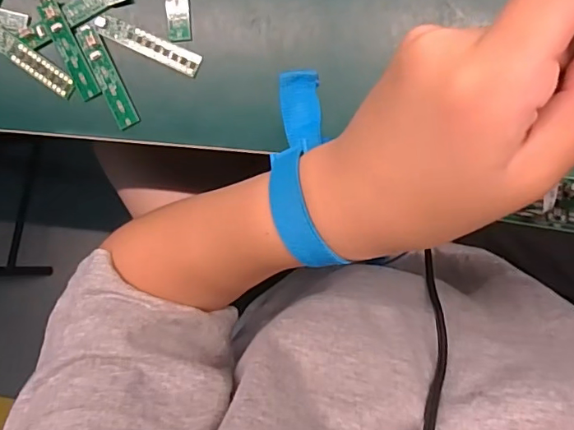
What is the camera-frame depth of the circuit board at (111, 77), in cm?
37.8
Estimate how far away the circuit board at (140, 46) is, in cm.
37.3
